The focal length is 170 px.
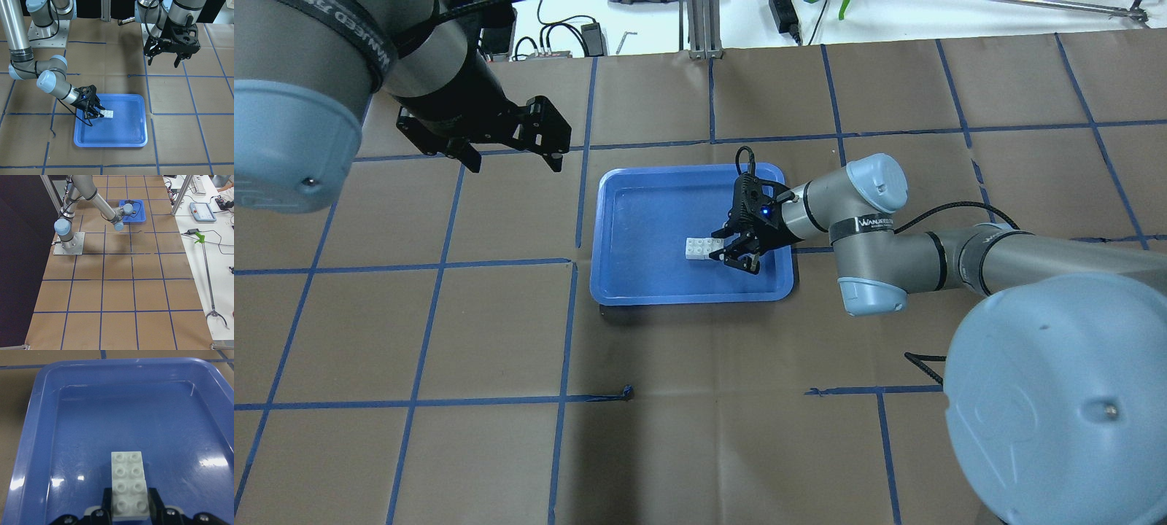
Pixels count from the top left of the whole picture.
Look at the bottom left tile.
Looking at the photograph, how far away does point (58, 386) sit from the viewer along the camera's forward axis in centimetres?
25.9

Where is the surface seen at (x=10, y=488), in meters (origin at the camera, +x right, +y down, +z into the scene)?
(-0.093, 0.044, 0.145)

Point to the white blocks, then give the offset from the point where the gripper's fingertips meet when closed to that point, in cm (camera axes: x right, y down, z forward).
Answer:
(128,484), offset (-0.1, -1.3, -0.1)

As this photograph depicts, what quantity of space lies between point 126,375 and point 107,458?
0.145 m

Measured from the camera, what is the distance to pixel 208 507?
0.562 feet

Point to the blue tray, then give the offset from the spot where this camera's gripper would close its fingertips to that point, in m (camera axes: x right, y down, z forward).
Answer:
[91,423], offset (-0.046, -0.077, 0.068)

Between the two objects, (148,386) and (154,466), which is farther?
(148,386)

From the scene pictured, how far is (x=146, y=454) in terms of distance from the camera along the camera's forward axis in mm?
204

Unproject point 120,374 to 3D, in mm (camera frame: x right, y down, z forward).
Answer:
(5, -100, 267)

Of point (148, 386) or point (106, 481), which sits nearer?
point (106, 481)

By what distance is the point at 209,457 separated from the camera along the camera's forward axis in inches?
8.06

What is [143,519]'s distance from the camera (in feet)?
0.503

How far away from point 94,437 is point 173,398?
13.9 cm

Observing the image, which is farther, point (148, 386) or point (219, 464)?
point (148, 386)

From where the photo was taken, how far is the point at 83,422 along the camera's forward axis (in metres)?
0.229

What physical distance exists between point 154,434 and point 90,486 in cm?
10.4

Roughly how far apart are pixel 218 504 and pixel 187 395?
164 mm

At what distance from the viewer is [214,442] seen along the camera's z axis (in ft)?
0.713

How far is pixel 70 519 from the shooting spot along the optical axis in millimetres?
105
